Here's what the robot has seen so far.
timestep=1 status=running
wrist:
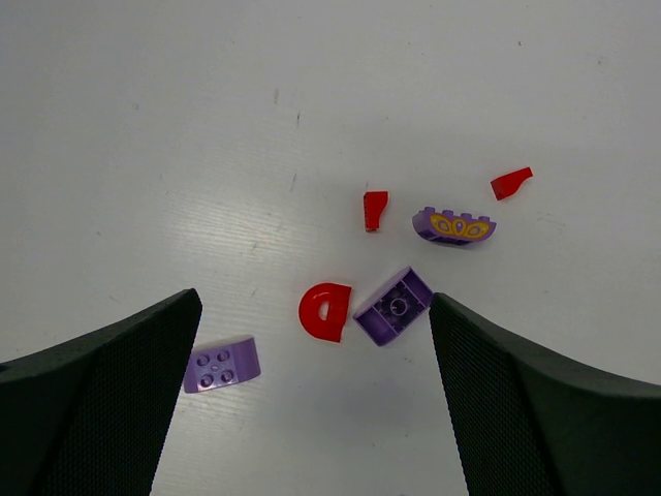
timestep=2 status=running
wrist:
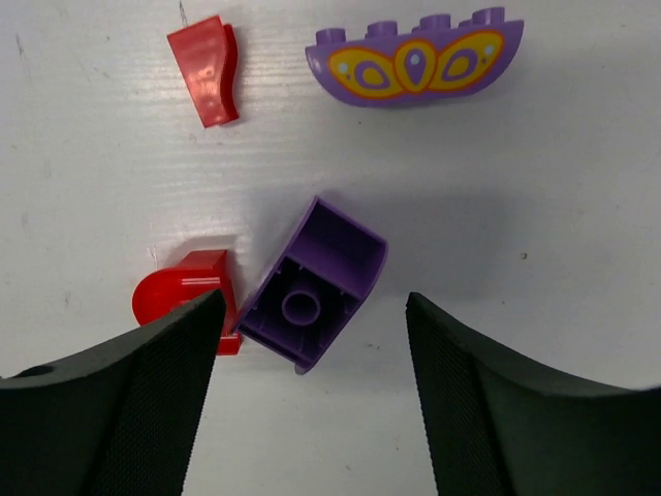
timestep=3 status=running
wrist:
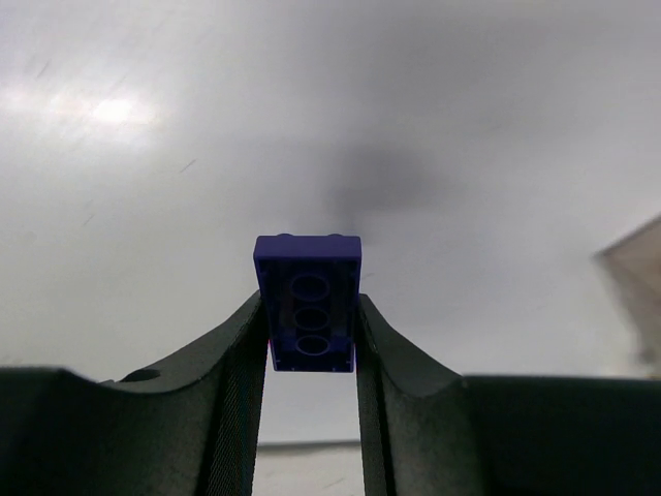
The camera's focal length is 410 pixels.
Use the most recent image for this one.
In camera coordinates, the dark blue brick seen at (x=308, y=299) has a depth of 12 cm.
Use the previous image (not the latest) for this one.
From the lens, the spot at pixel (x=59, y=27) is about 14 cm away.
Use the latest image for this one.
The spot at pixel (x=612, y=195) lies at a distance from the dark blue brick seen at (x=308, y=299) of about 18 cm.
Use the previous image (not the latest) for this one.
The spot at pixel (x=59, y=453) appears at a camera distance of 6 cm.
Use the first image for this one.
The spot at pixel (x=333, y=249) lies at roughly 35 cm from the camera.
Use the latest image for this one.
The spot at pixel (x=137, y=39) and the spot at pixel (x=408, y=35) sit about 10 cm from each other.
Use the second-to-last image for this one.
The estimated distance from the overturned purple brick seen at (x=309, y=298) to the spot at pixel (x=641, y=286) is 14 cm.
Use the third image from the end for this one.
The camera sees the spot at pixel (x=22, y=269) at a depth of 33 cm.
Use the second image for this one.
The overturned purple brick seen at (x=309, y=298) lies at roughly 14 cm from the camera.
